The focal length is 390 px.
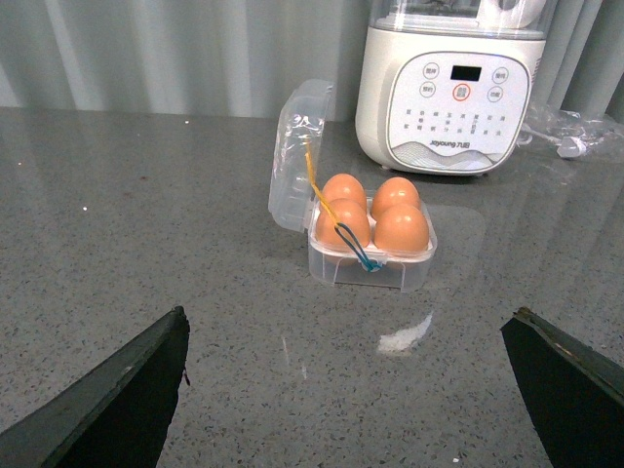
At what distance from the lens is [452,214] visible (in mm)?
423

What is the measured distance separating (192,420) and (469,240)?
0.29 meters

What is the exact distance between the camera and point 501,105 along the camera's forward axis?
1.400ft

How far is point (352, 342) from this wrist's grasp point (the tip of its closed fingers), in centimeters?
16.5

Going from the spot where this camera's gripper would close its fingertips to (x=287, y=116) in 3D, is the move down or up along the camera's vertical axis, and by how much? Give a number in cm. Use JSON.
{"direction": "up", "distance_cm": 10.4}

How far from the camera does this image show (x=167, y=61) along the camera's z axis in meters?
0.68

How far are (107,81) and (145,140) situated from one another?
0.21 metres

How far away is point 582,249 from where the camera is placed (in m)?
0.38

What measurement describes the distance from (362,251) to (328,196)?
0.07 metres

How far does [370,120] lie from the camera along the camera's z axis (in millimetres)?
483

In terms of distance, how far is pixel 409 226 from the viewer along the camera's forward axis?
0.949ft

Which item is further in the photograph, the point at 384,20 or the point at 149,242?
the point at 384,20

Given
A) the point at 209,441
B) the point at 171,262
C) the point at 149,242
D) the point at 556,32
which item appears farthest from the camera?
the point at 556,32

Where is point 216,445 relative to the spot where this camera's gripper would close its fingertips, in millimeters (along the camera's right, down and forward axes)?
(-57, 83, 95)

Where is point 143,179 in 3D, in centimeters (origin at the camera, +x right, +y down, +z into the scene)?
(-20.2, -7.2, 46.7)

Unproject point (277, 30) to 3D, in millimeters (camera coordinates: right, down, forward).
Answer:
(-59, -359, 662)

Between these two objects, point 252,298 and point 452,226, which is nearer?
point 252,298

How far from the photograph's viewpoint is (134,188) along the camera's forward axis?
445mm

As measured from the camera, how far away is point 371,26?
46.3 cm

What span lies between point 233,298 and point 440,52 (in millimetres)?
329

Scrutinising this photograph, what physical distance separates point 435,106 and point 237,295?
304mm

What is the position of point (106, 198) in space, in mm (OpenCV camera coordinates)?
(-224, -46, 423)

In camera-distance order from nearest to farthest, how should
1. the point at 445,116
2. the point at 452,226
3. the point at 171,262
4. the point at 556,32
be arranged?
1. the point at 171,262
2. the point at 452,226
3. the point at 445,116
4. the point at 556,32

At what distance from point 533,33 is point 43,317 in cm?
52.9

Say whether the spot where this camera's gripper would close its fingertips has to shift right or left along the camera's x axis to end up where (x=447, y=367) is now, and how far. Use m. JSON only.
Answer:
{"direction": "right", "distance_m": 0.077}

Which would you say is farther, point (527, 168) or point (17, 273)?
point (527, 168)

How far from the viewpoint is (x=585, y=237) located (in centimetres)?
39.5
